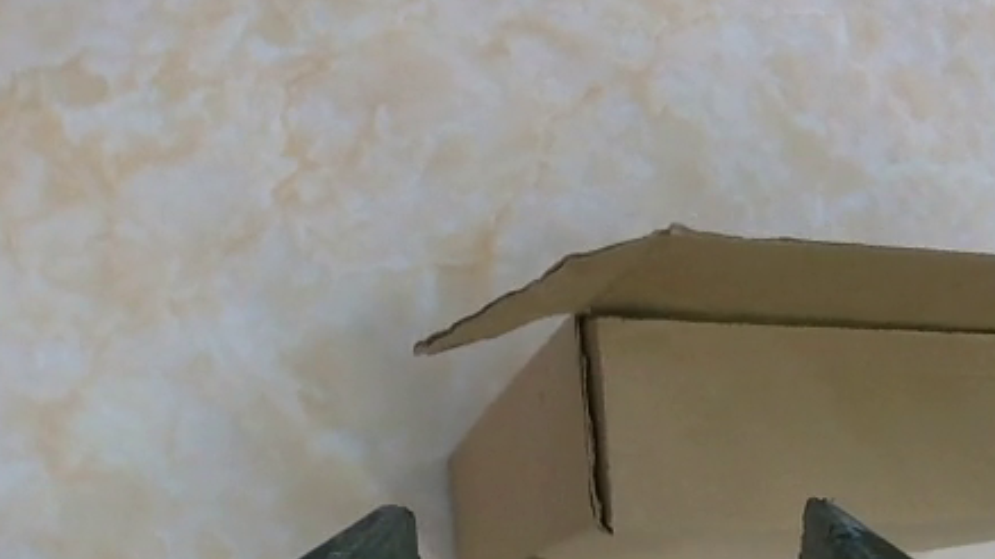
1. How far is the box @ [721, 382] in front of your fingers, counting only the gripper's forward direction? In cm, please. Round it. Number only.
8
2. Does the box lie left or right of the jaws?
right
